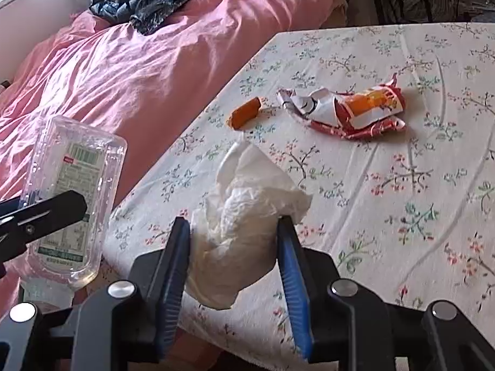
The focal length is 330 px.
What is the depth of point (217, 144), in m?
0.398
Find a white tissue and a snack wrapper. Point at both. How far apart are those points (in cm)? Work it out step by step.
White tissue: at (234, 226), depth ≈ 11.6 cm
Snack wrapper: at (366, 114), depth ≈ 31.6 cm
Offset in the image plane ≈ 14.8 cm
Depth offset = 31.6 - 11.6 = 20.0 cm
Straight-line distance = √(offset in the image plane² + depth offset²) = √(14.8² + 20.0²) = 24.9 cm
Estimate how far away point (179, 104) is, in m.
0.487
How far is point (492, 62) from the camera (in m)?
0.313
